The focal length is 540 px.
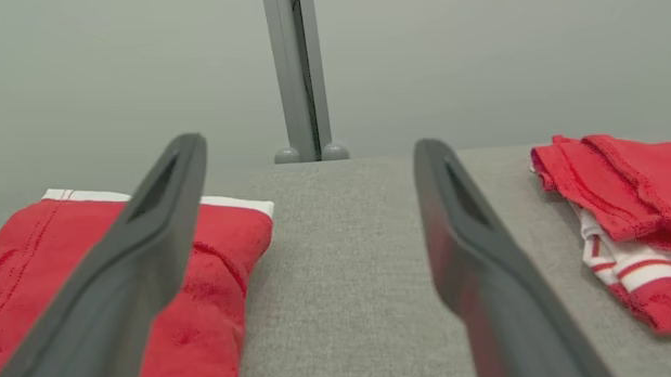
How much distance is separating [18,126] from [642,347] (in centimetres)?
87.1

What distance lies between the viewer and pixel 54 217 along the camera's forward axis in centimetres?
31.5

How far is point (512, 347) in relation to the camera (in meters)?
0.07

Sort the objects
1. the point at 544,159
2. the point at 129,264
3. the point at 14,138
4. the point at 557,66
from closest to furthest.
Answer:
the point at 129,264, the point at 544,159, the point at 557,66, the point at 14,138

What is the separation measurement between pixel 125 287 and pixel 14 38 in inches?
32.96

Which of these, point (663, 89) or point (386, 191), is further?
point (663, 89)

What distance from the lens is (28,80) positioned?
77.7 cm

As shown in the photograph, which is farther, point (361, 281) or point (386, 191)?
point (386, 191)

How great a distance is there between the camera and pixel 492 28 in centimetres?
68.6

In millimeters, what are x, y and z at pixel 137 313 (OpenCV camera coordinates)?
(-28, 17, 75)

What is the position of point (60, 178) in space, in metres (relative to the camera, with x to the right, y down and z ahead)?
(-0.455, -0.017, 0.863)

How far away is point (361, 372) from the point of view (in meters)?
0.27

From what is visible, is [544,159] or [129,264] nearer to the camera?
[129,264]

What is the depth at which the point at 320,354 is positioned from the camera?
0.28 meters

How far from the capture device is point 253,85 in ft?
2.47

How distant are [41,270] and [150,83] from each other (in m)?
0.53

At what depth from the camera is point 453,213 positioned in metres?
0.09

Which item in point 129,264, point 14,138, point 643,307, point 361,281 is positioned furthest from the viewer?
point 14,138

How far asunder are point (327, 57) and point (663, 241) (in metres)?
0.52

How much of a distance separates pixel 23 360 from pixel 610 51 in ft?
2.52

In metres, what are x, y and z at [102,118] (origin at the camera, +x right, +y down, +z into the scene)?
(-0.360, -0.108, 0.799)

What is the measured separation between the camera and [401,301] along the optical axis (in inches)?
12.00

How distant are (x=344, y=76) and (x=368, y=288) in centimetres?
47.3
